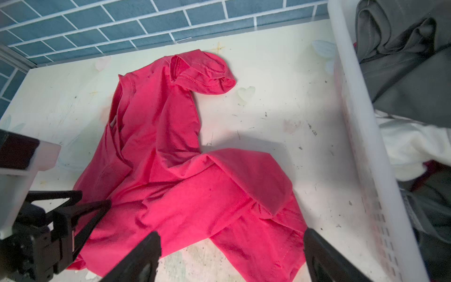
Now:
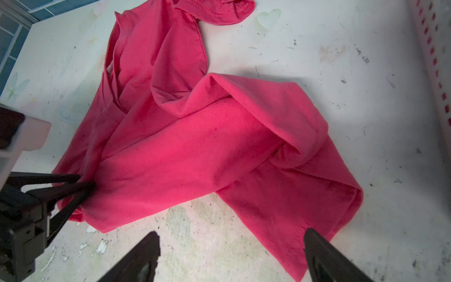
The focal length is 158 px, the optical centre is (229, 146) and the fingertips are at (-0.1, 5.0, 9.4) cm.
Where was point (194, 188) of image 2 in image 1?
[192, 236]
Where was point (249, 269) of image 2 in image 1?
out of view
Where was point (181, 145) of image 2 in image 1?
[183, 201]
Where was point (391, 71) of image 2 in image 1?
[331, 142]
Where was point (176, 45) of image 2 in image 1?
[174, 110]
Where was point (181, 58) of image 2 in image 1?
[178, 121]
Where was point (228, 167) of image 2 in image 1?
[219, 218]
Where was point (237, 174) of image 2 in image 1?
[226, 222]
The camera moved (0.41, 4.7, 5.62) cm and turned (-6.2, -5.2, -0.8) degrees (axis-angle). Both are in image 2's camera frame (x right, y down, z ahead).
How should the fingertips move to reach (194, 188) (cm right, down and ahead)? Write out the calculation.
Same point in image 1: (192, 236)
Lens distortion: small, but non-square pixels can throw off triangulation
Depth ≈ 18.3 cm
Right of the camera ≈ -4.0 cm
Down from the camera ≈ 4.6 cm
From the fingertips = (right, down, depth) - fingertips = (-4.0, 4.6, 18.3) - (-0.1, 5.0, 9.4) = (-3.9, -0.4, 8.9) cm
If I closed now, would that point be between the fingertips? no
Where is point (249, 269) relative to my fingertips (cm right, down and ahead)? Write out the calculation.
Same point in image 1: out of view, so can't triangulate
Depth ≈ 16.2 cm
Right of the camera ≈ 2.1 cm
Down from the camera ≈ 11.8 cm
From the fingertips = (right, down, depth) - fingertips = (2.1, 11.8, 16.2) - (-0.1, 5.0, 9.4) = (2.2, 6.8, 6.8) cm
If I closed now, would that point be between the fingertips? no
